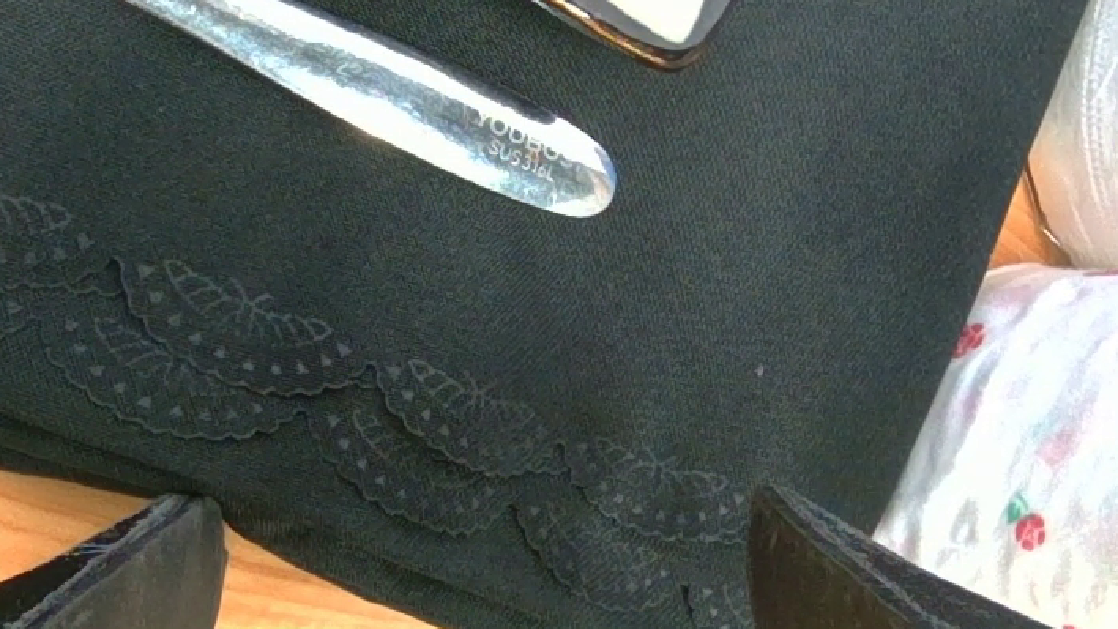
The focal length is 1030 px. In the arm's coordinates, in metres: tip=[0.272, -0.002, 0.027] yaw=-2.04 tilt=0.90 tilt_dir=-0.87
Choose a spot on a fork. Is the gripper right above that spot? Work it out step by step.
Fork: pixel (418, 104)
Going straight down, the gripper lands at: (448, 502)
Offset right in the picture ≈ -0.004 m
Offset up in the picture ≈ 0.061 m
Picture right, in the arm's axes = (cos(yaw), sin(yaw)) = (cos(-2.04), sin(-2.04)) = (-0.452, -0.892)
Picture up, in the arm's axes = (-sin(yaw), cos(yaw)) = (0.892, -0.452)
Move = offset right × picture right + offset up × picture up = -0.004 × (-0.452, -0.892) + 0.061 × (0.892, -0.452) = (0.056, -0.024) m
New position = tip + move = (0.272, -0.002) + (0.056, -0.024) = (0.328, -0.026) m
Distance to move = √(0.056² + (-0.024)²) = 0.061 m
Lined up (within 0.02 m)? 0.061 ≥ 0.02, so no
